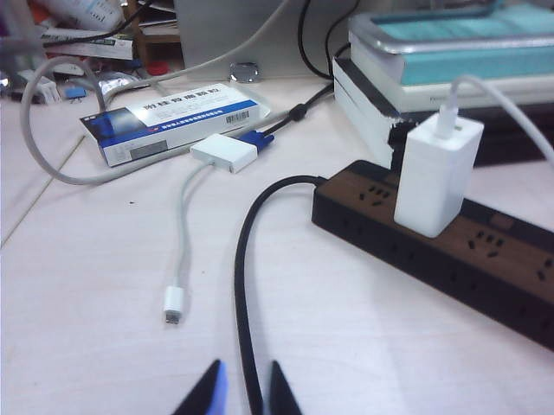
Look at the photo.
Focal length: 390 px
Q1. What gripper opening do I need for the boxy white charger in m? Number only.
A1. 0.048

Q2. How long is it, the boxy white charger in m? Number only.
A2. 0.083

